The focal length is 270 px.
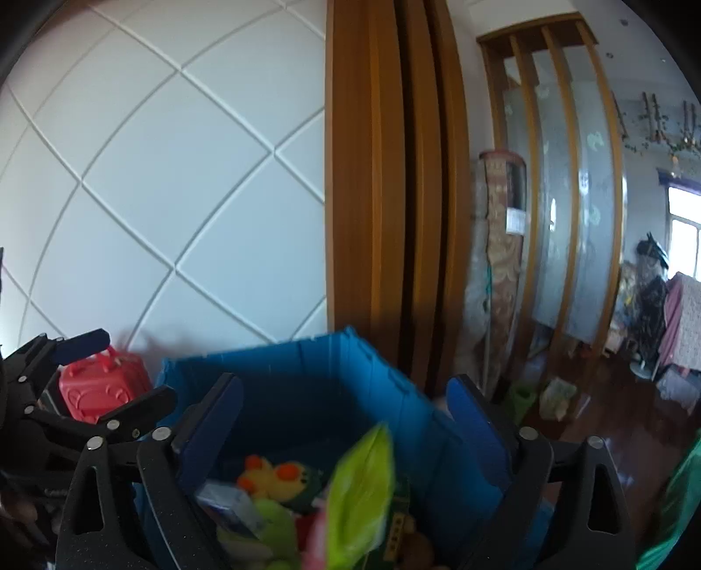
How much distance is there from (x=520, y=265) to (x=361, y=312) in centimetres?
71.3

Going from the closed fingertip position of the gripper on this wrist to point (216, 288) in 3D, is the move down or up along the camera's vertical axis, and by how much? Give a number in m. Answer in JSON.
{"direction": "up", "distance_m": 0.067}

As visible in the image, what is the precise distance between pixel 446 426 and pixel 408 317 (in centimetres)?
56.3

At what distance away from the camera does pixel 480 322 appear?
93.2 centimetres

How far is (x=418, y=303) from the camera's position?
2.716ft

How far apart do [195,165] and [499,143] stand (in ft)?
4.25

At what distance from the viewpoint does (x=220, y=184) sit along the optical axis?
2.044 ft

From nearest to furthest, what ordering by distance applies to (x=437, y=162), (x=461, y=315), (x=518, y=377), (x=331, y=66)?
1. (x=331, y=66)
2. (x=437, y=162)
3. (x=461, y=315)
4. (x=518, y=377)

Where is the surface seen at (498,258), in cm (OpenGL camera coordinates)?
(59.8, 15.8, -92.9)

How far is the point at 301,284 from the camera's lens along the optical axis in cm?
80.4

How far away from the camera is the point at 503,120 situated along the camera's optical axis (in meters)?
0.97

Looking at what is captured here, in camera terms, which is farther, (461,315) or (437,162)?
(461,315)

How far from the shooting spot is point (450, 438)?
0.948 feet

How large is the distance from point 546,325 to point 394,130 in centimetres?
110.2

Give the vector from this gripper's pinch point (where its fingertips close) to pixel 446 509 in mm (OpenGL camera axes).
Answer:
(141, -258, -145)

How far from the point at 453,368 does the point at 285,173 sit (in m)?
0.94

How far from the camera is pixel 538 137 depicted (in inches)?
32.63

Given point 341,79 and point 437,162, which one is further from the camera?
point 437,162

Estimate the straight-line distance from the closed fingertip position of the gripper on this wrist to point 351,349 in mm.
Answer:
422

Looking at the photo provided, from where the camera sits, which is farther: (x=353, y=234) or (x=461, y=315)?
(x=461, y=315)

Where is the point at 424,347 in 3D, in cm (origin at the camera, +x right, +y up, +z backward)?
(27.4, -16.5, -89.9)

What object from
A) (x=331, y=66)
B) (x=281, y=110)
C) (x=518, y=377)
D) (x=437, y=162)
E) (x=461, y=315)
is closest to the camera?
(x=331, y=66)

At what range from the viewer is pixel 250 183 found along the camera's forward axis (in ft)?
2.15

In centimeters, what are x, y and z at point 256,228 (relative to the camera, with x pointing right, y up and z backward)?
(-24.6, 19.5, -70.0)

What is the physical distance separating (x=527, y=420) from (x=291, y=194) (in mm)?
1290

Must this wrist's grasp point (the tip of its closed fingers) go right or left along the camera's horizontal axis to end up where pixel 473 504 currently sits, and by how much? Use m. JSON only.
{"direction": "right", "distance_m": 0.157}

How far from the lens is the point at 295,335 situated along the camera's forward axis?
33.11 inches
